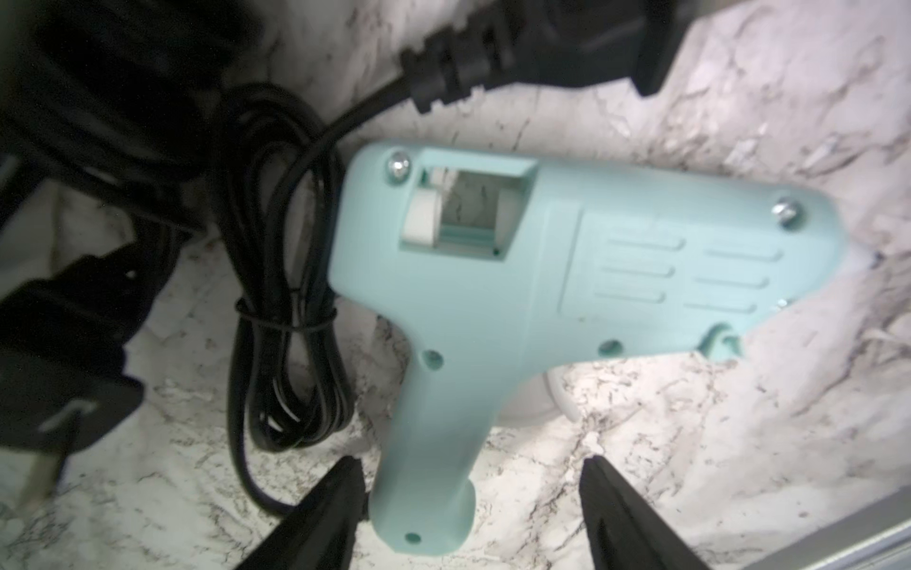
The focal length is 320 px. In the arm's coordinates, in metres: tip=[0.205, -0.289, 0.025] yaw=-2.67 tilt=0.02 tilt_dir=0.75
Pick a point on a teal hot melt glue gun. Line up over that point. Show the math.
Teal hot melt glue gun: at (621, 260)
Going straight down, the gripper lands at: (465, 470)
Gap right in the picture ≈ 0.028 m
Gap up in the picture ≈ 0.066 m
Picture right, in the arm's axes = (cos(yaw), sin(yaw)) = (cos(-2.67), sin(-2.67)) = (-0.891, -0.454)
Picture up, in the arm's axes = (-sin(yaw), cos(yaw)) = (0.454, -0.891)
Move = gap right · picture right + gap up · picture up = 0.028 · (-0.891, -0.454) + 0.066 · (0.454, -0.891) = (0.005, -0.072) m
Goal = tip + move = (0.205, -0.289) + (0.005, -0.072) = (0.210, -0.361) m
Length of the move = √(0.005² + (-0.072)²) = 0.072 m
Already lined up (within 0.02 m)? 0.072 ≥ 0.02, so no
